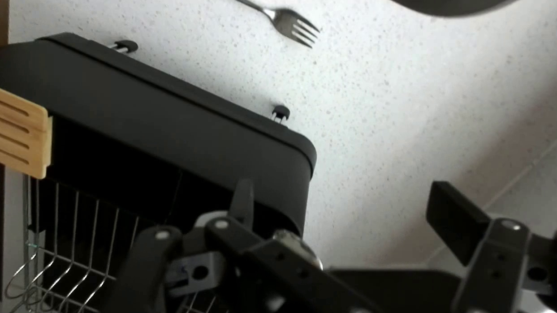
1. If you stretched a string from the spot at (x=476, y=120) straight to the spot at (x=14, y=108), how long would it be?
42.2cm
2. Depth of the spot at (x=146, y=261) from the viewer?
9.5cm
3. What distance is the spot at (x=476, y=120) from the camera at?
36.5cm
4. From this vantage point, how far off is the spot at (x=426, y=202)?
42.4cm
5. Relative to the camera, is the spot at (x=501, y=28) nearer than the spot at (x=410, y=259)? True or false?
true
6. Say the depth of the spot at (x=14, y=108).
22.1cm
